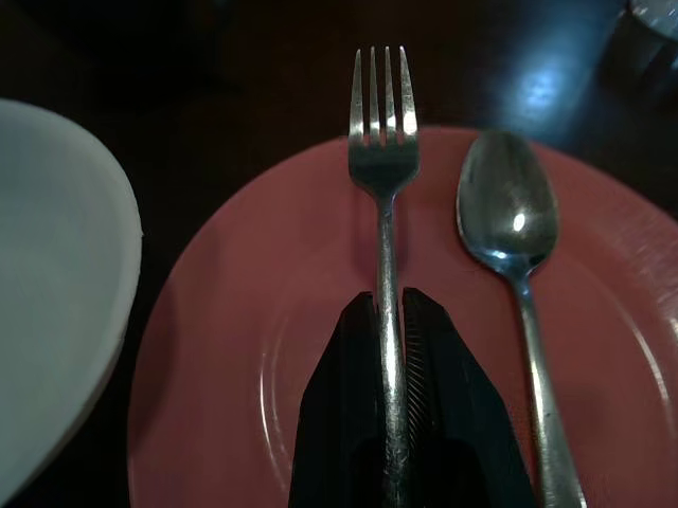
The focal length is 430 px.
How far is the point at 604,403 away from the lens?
4.73 inches

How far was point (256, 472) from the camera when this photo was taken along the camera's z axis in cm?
11.3

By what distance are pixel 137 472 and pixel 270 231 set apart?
0.081 meters

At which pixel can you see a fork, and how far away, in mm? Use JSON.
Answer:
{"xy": [382, 159], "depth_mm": 127}

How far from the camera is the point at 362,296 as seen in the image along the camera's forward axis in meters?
0.101

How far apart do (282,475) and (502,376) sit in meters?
0.068

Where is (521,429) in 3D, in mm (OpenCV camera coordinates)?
(44, 44, 103)

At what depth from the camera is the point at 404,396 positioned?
0.079m

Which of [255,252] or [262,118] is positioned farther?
[262,118]

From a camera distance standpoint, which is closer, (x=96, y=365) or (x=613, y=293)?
(x=96, y=365)

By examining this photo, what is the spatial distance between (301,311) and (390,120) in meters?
0.067

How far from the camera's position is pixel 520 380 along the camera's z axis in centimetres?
12.5

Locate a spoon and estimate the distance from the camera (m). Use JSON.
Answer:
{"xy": [510, 211], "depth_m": 0.146}

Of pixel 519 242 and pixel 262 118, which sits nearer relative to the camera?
pixel 519 242

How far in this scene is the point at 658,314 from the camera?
13.2 centimetres

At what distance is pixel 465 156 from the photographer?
0.529 feet

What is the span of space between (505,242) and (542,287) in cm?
1.9

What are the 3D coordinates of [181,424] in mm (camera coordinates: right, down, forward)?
(-43, 48, 116)

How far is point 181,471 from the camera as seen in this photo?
0.109 meters
